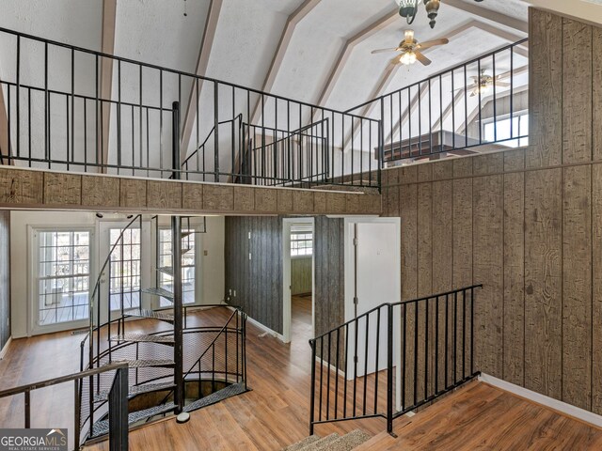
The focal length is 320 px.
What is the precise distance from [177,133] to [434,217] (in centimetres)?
248

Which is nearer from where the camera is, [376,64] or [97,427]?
[97,427]

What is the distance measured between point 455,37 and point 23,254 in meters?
8.42

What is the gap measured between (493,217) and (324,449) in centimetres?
234

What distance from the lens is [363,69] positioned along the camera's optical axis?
236 inches

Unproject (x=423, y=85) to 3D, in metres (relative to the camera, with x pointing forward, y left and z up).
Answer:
(6.77, -2.56, 2.91)

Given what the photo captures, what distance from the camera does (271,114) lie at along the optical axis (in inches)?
247

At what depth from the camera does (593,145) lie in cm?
228

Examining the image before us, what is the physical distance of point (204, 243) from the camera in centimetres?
793

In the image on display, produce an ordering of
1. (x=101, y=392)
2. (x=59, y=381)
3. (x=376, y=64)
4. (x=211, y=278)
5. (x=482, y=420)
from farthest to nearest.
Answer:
(x=211, y=278), (x=376, y=64), (x=101, y=392), (x=482, y=420), (x=59, y=381)

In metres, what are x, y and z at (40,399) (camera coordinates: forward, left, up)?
(3.89, 3.12, -2.09)

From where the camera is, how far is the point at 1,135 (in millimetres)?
4336

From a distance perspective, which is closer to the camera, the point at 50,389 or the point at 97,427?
the point at 97,427

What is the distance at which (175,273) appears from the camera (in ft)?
11.8

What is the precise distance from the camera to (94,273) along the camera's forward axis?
6637mm

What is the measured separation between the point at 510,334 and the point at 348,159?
562cm

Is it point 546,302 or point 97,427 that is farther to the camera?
point 97,427

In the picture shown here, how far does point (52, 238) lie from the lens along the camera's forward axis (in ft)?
20.8

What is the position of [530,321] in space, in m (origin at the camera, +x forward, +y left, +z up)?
(2.59, -1.83, -0.77)

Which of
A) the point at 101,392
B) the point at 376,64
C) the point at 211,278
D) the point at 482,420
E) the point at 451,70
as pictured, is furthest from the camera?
the point at 211,278

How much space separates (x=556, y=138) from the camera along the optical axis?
8.08 feet

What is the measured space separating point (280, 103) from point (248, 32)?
1436 millimetres

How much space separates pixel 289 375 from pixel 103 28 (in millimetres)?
5056
